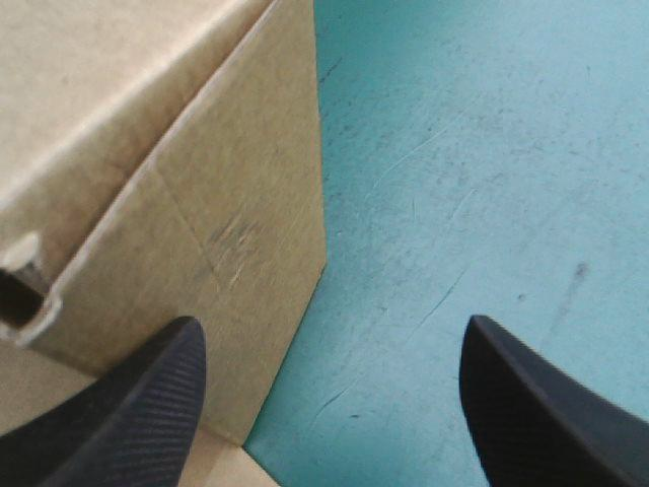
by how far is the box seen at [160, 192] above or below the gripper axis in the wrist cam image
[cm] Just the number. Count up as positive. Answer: 4.4
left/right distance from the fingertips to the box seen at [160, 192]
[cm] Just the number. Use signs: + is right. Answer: -3.2
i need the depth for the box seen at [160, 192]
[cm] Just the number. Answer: 9.6
